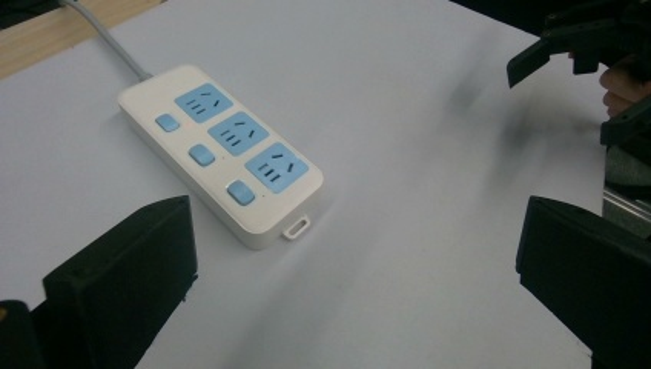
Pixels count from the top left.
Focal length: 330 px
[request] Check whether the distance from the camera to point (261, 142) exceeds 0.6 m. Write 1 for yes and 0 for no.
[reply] 0
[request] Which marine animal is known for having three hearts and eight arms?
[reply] The octopus.
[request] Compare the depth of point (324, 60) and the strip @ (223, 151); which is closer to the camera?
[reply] the strip @ (223, 151)
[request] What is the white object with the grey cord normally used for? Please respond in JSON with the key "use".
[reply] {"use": "supplying electricity to several plugged-in devices"}
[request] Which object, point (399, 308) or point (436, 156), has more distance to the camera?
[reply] point (436, 156)
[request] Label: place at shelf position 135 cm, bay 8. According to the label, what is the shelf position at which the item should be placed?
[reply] The item should be placed at shelf position 135 cm.
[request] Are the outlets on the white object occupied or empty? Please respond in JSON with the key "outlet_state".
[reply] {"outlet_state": "empty"}
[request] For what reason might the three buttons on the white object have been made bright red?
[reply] The buttons are blue, not red.
